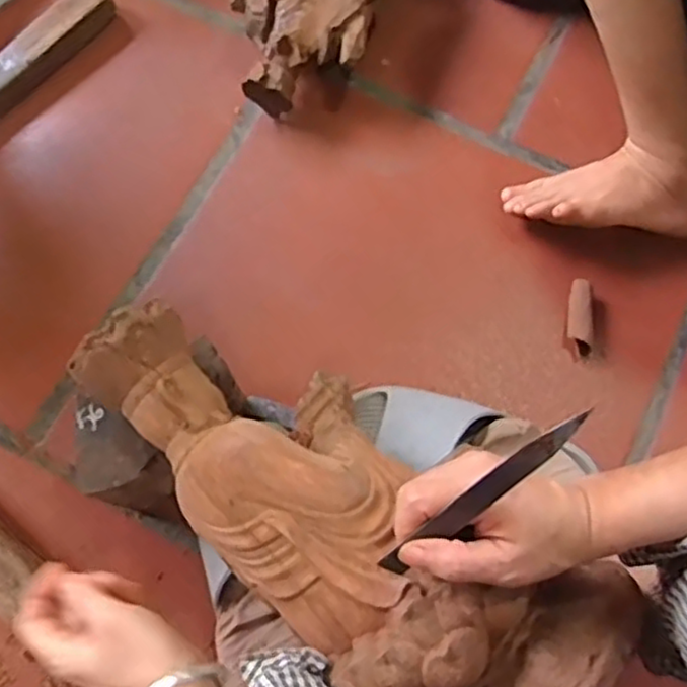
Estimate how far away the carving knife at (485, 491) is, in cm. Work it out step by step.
Opposite edges: (388, 570), (591, 412)
Physical size across the line of sight ≈ 14.0 cm
Apparent size = sqrt((591 - 388)^2 + (570 - 412)^2) = 257 px
Focal length ≈ 720 px
Depth = focal length * physical size / apparent size = 720 * 14.0 / 257 = 39.2 cm
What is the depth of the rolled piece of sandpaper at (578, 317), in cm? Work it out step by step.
Opposite edges: (578, 278), (581, 358)
Physical size across the line of sight ≈ 8.1 cm
Apparent size = sqrt((581 - 578)^2 + (358 - 278)^2) = 80 px
Depth = focal length * physical size / apparent size = 720 * 8.1 / 80 = 72.9 cm
